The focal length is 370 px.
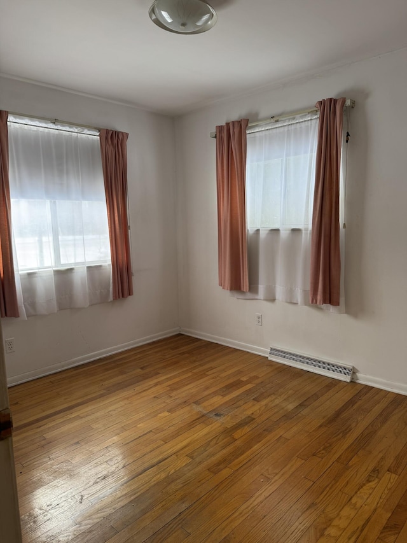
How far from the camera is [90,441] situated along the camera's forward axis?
8.02ft

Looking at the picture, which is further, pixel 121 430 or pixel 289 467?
pixel 121 430

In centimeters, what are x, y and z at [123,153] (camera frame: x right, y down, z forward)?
(-86, -127, 397)

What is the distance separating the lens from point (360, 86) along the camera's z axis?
9.96ft

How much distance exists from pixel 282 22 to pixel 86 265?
2673mm

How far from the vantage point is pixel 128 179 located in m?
4.14

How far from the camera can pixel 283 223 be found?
11.7 feet

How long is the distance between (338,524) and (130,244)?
324 cm

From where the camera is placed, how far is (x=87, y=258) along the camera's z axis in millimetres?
3783

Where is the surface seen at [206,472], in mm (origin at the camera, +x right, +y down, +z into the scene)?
(16, 1137, 2104)

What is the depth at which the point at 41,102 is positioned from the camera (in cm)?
341

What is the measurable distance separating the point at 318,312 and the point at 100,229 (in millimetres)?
2337

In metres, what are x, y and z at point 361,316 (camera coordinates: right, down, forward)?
(1.36, 0.39, 3.19)

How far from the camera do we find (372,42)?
8.98ft

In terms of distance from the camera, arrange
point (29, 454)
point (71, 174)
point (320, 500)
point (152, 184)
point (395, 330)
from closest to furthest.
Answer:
1. point (320, 500)
2. point (29, 454)
3. point (395, 330)
4. point (71, 174)
5. point (152, 184)

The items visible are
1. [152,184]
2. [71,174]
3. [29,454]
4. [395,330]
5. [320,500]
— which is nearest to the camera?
[320,500]

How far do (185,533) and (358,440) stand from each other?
4.19ft

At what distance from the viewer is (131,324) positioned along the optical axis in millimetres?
4293

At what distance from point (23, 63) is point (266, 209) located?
242 centimetres

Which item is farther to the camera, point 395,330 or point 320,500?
point 395,330

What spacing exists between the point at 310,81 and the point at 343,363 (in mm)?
2554

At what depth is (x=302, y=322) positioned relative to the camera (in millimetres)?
3598

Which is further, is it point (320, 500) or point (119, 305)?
point (119, 305)
